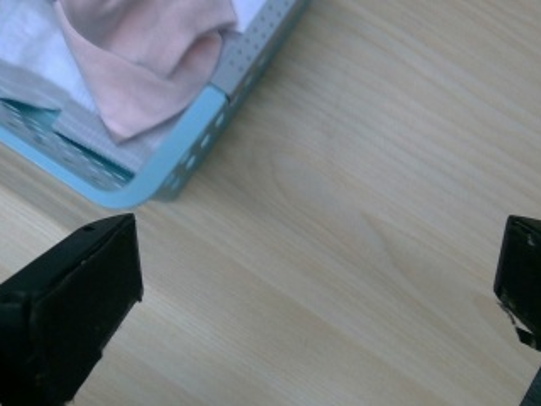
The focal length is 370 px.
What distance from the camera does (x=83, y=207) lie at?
233mm

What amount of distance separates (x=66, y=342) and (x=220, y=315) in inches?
6.68

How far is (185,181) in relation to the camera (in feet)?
0.742

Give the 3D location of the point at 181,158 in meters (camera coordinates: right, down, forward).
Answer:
(-0.037, -0.019, 0.153)

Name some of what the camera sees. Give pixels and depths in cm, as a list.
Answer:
- basket [173,170]: 15.4 cm
- pink cloth [149,58]: 20.8 cm

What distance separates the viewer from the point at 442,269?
9.02 inches

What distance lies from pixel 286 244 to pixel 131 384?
126 millimetres

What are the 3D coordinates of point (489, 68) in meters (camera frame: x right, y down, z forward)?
(0.149, -0.091, 0.242)

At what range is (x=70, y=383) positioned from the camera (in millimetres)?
65

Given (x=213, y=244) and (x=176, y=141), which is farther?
(x=213, y=244)

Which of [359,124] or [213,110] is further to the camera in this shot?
[359,124]

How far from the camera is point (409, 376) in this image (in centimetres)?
22.3

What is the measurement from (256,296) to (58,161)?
5.16 inches

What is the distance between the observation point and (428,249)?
23.0 centimetres

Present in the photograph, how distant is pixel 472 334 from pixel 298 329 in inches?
4.34

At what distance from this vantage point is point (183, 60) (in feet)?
0.700

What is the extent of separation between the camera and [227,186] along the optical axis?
0.769 ft
